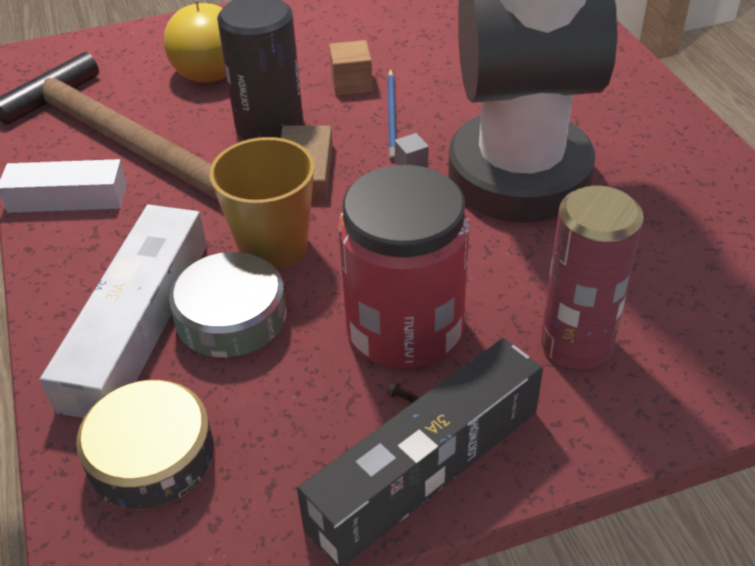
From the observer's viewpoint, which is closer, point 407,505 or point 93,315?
point 407,505

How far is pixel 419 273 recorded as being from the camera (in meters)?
0.609

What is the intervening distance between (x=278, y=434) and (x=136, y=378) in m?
0.118

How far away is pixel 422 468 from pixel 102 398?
22.2 cm

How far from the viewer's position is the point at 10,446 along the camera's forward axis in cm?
158.7

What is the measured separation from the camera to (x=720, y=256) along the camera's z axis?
2.481 ft

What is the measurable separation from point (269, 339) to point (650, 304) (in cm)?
29.3

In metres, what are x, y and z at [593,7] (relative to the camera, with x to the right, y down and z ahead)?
(0.159, -0.203, 0.687)

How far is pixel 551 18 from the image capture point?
0.678 m

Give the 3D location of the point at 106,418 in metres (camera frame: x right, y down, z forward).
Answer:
(-0.178, 0.089, 0.614)

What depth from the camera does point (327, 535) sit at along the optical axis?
0.555 m

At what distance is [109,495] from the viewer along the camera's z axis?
596mm

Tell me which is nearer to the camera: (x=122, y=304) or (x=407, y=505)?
(x=407, y=505)

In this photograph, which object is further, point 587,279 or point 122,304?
point 122,304

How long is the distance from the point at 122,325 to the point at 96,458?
0.364 feet

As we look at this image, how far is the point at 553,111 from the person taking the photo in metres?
0.744

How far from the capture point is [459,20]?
0.760 meters
